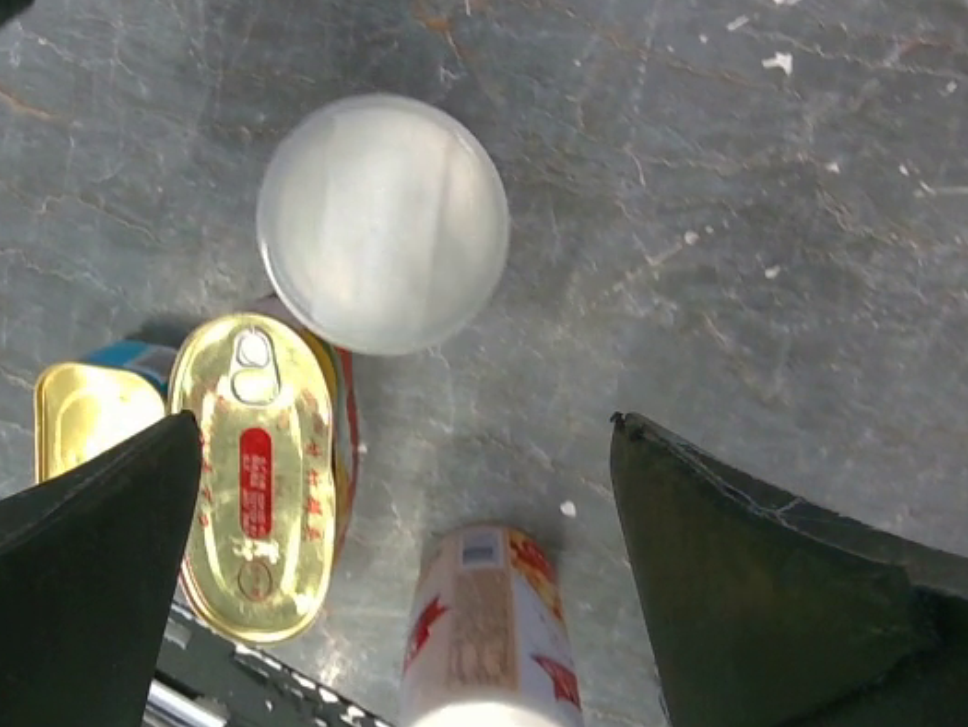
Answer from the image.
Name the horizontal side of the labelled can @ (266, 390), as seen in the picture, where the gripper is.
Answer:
Right.
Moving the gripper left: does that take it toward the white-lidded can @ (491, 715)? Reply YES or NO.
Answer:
NO.
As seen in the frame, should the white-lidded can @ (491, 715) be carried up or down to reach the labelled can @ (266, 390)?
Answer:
Up.
